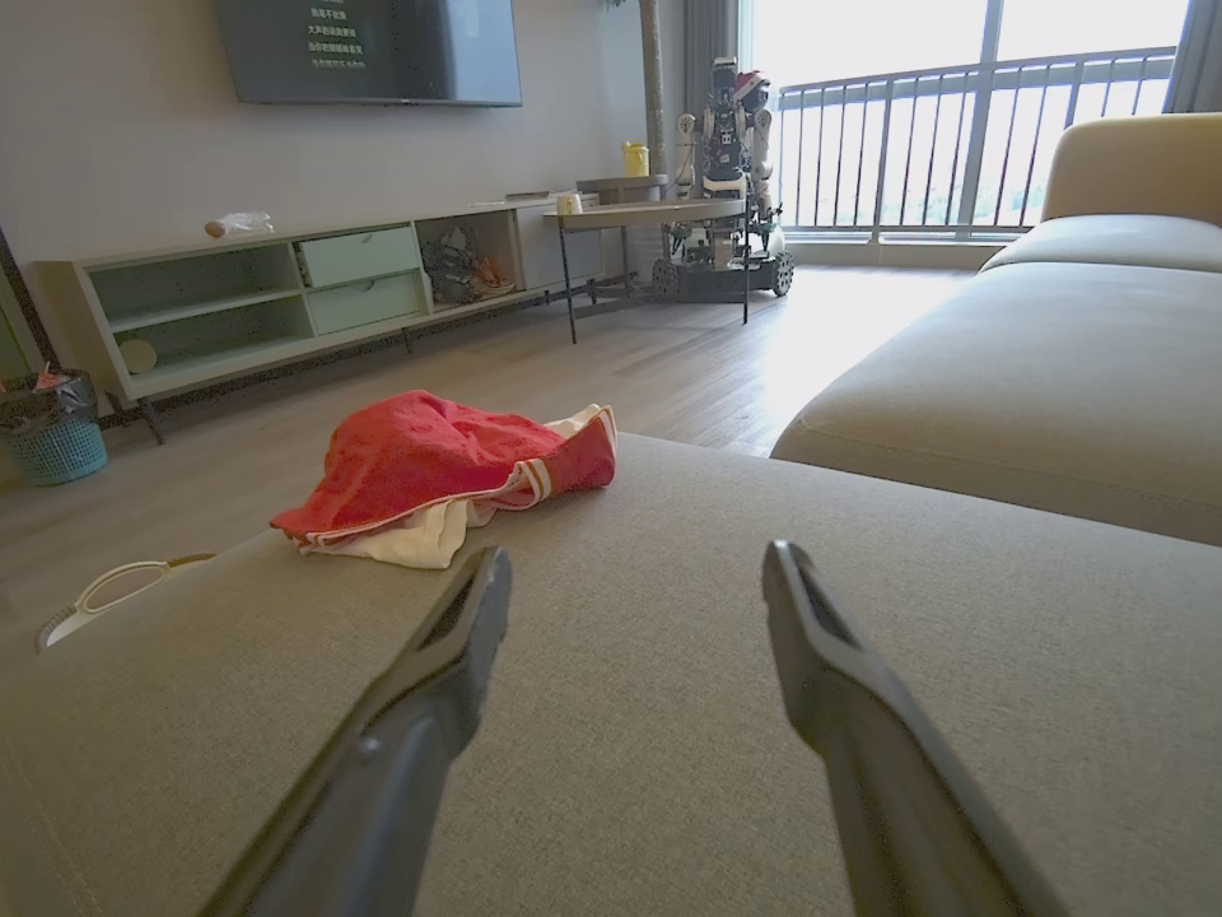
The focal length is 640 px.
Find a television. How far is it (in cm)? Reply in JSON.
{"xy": [373, 52], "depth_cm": 219.9}
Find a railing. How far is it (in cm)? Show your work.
Location: (938, 170)
Edges: (968, 65), (986, 232)
Size in the image = sqrt((986 - 968)**2 + (232 - 65)**2) = 168 px
Physical size ~ 79.4 cm
Depth = focal length * physical size / size in the image = 640 * 79.4 / 168 = 302.5 cm
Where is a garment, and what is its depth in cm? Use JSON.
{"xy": [435, 462], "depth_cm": 42.8}
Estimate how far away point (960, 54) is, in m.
2.980
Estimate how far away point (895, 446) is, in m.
0.611
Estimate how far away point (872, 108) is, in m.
3.283
